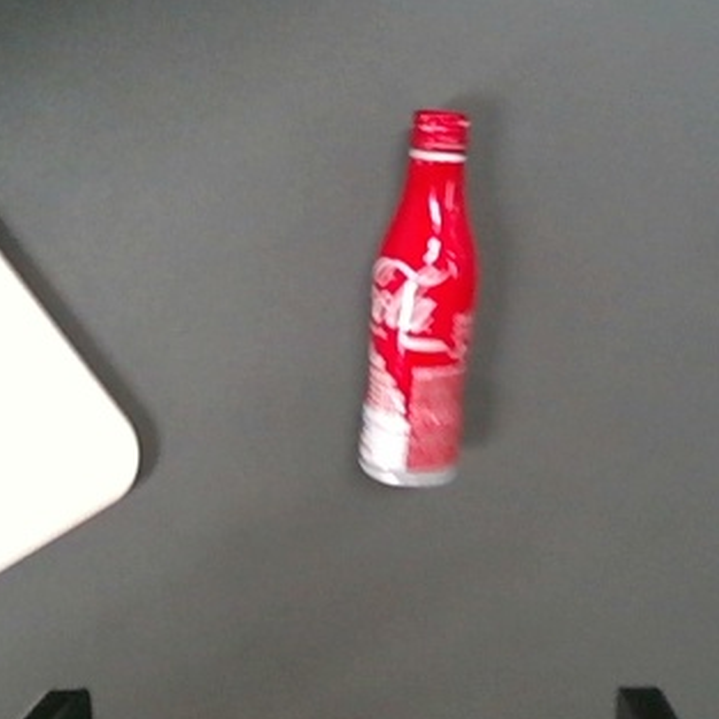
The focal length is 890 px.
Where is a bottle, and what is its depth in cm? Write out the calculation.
Position in the image: (421, 304)
Edges: (407, 488), (440, 110)
Size in the image = √((440 - 407)² + (488 - 110)²) = 379 px
Actual size ≈ 18.8 cm
Depth = focal length · actual size / size in the image = 890 · 18.8 / 379 = 44.1 cm
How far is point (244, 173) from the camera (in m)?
0.46
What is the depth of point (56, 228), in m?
0.47
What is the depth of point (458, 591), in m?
0.54
